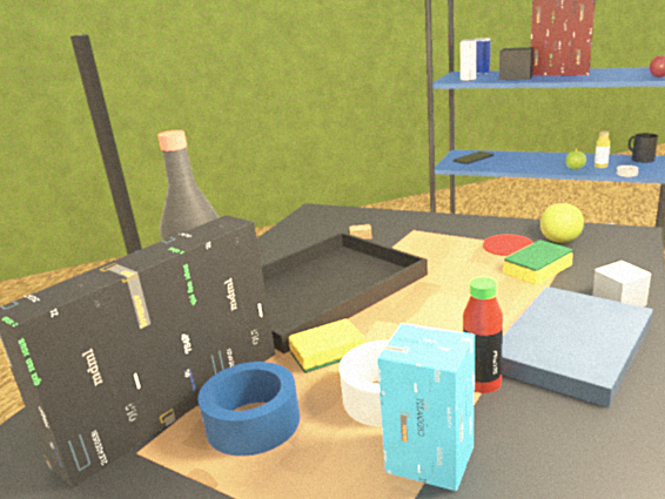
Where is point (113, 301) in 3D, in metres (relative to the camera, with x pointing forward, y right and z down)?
(0.620, -0.221, 0.053)

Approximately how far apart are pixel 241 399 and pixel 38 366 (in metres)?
0.23

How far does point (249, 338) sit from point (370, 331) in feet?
0.58

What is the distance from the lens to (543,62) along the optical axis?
2.07m

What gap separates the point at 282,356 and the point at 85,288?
0.957 ft

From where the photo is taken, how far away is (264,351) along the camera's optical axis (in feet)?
2.63

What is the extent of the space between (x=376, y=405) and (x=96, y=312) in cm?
30.5

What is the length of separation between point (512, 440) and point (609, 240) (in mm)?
578

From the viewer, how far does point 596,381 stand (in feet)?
2.15

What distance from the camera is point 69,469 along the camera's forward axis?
618mm

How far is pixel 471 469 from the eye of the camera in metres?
0.59

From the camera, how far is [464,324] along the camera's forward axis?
68.0 cm

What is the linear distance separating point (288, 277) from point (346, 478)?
1.578 feet

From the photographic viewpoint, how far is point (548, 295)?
84.4cm

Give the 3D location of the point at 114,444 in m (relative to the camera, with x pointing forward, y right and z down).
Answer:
(0.653, -0.234, 0.210)

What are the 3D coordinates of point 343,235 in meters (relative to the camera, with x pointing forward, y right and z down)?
(1.124, 0.021, -0.026)

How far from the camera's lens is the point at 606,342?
723mm

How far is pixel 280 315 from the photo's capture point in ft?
3.00
